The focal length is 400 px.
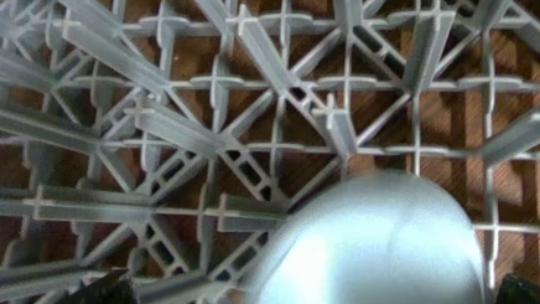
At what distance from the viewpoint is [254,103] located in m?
0.234

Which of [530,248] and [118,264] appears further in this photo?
[118,264]

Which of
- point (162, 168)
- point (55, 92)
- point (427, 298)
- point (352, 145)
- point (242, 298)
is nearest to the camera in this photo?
point (427, 298)

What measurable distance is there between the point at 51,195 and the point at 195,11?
145 mm

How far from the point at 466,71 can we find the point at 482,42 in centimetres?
1.7

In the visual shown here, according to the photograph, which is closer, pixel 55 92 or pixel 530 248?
pixel 530 248

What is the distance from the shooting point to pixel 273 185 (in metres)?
0.222

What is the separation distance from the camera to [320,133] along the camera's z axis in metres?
0.227

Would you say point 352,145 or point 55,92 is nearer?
point 352,145

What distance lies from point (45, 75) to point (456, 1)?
0.830 ft

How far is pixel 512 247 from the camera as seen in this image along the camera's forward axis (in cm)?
20.1

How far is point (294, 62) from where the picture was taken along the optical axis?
23.8cm

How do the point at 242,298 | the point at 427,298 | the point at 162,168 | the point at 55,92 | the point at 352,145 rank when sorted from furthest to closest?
the point at 55,92, the point at 162,168, the point at 242,298, the point at 352,145, the point at 427,298

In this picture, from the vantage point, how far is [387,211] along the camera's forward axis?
9.3cm

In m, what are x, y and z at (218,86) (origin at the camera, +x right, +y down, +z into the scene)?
(-0.029, -0.038, 0.235)

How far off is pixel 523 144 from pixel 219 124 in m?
0.156

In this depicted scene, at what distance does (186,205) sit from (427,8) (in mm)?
179

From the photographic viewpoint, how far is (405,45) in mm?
223

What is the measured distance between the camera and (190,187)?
24.0 centimetres

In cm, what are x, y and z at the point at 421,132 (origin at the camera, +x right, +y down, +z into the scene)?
(8.6, -1.1, 22.0)

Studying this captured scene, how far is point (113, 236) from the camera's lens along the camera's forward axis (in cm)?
24.0

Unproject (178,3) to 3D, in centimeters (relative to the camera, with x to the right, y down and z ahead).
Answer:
(-5.7, -9.5, 26.3)
